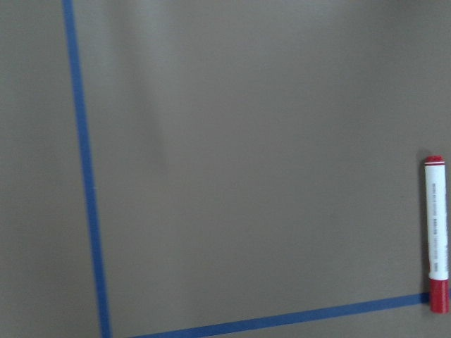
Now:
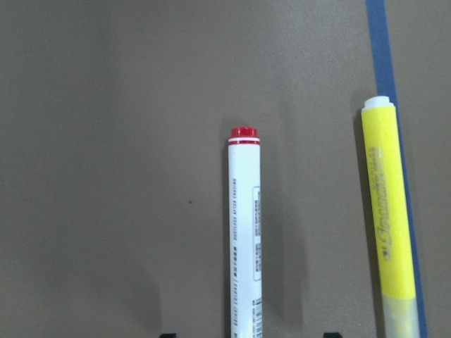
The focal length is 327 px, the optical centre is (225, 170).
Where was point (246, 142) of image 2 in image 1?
[436, 164]
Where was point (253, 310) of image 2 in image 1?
[446, 251]
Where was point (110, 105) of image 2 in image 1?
[354, 147]
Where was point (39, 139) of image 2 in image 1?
[317, 167]
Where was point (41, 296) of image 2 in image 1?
[323, 252]
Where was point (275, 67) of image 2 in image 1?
[443, 121]
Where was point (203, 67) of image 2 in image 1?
[404, 123]
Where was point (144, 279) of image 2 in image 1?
[378, 240]
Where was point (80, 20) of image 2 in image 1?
[334, 100]
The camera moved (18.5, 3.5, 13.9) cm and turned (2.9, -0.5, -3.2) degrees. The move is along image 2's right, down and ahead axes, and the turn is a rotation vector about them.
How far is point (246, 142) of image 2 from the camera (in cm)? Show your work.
Same point in image 1: (436, 164)
Lens distortion: small
Without the rotation = (436, 164) rotated by (-2.9, 0.5, 3.2) degrees = (440, 193)
Shift in x = 440 − 246 = 194 px
Pixels from centre = 440 − 225 = 215 px
Depth = (focal length × move right − pixels from centre × move ahead) / shift = (327 × 18.5 − 215 × 13.9) / 194 = (6049.5 − 2988.5) / 194 = 3061 / 194 = 15.8 cm
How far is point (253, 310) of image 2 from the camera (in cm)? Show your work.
Same point in image 1: (446, 251)
Lens distortion: small
Without the rotation = (446, 251) rotated by (-2.9, 0.5, 3.2) degrees = (448, 282)
Shift in x = 448 − 253 = 195 px
Pixels from centre = 448 − 225 = 223 px
Depth = (focal length × move right − pixels from centre × move ahead) / shift = (327 × 18.5 − 223 × 13.9) / 195 = (6049.5 − 3099.7) / 195 = 2949.8 / 195 = 15.1 cm
